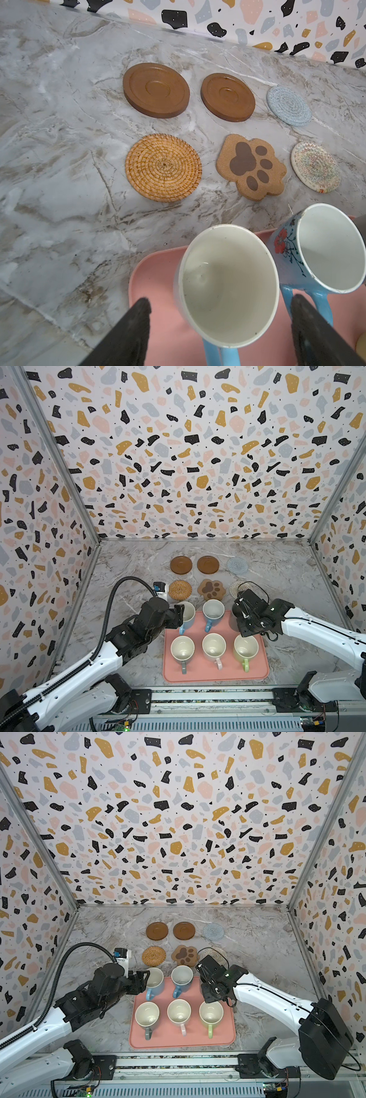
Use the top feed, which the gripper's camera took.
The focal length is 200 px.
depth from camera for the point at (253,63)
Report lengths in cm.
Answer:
46.5 centimeters.
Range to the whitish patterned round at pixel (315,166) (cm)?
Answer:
35.0 centimeters.
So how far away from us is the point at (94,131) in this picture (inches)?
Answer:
12.6 inches.
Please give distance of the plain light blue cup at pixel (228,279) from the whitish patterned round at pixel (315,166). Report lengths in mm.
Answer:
268 millimeters.
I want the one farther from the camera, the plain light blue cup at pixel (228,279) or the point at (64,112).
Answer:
The point at (64,112).
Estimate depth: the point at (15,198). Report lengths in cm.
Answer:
26.6 centimeters.
